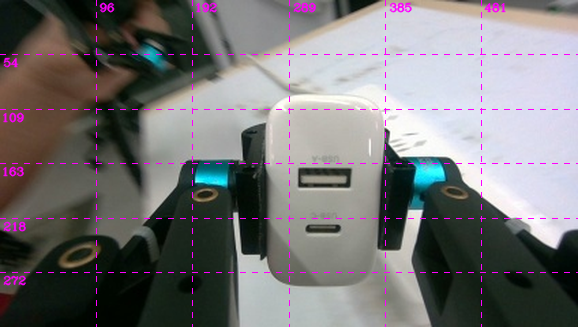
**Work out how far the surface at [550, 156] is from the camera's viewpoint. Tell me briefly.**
22.0cm or so.

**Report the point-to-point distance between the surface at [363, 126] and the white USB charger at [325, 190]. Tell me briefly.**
2.0cm

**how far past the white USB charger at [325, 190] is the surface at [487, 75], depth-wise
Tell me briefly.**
by 23.4cm

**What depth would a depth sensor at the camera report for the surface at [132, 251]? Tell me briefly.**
The surface at [132, 251] sits about 6.3cm away.

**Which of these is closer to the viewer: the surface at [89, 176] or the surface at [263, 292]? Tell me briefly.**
Looks like the surface at [263, 292].

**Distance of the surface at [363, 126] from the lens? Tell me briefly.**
It's 7.9cm away.

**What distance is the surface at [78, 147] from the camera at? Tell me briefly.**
About 226.6cm.

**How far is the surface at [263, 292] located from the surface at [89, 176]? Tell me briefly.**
210.4cm or so.

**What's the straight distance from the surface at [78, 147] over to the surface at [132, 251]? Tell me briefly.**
~271.7cm

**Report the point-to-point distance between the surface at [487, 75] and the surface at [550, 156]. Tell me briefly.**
About 13.2cm, straight-line.

